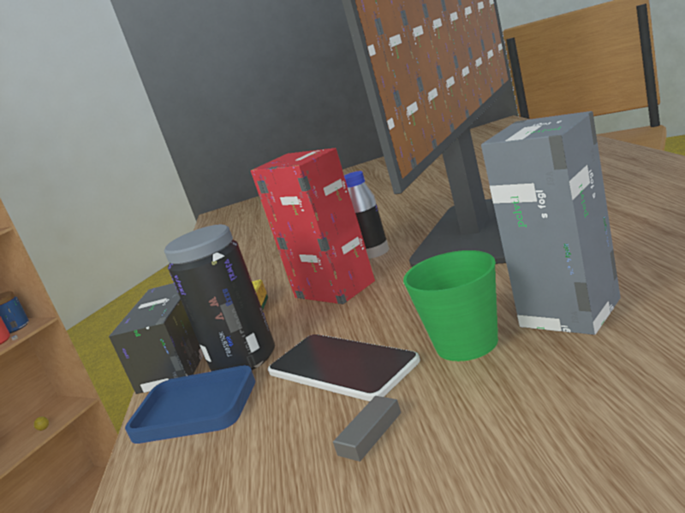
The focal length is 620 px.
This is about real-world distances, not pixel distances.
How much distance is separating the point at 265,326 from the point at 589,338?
32.7 centimetres

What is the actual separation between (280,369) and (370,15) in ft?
1.154

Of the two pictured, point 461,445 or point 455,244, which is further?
point 455,244

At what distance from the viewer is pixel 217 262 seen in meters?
0.619

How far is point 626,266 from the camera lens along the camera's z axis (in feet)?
2.101

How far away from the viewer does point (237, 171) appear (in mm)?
1450

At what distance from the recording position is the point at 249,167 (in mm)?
1451

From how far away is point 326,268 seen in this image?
2.442 feet

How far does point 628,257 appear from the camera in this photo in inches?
25.82

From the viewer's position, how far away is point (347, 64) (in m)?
1.408

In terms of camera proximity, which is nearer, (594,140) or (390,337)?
(594,140)

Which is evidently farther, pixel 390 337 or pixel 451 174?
pixel 451 174

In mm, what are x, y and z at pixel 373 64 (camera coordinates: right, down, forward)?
(28, -173, 558)

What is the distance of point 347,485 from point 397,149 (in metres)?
0.305

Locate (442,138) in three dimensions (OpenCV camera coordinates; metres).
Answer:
(0.112, -0.133, 0.696)

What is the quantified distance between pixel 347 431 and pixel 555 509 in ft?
0.550

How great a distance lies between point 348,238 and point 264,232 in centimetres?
43.2

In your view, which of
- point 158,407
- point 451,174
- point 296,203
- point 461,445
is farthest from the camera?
point 451,174

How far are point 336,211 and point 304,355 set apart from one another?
18.6 cm

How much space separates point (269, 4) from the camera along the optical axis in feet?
4.423

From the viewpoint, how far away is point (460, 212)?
2.677 feet

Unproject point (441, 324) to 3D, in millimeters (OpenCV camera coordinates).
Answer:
(87, 60, 548)

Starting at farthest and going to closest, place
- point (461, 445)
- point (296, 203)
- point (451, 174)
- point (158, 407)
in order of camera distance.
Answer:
point (451, 174) → point (296, 203) → point (158, 407) → point (461, 445)
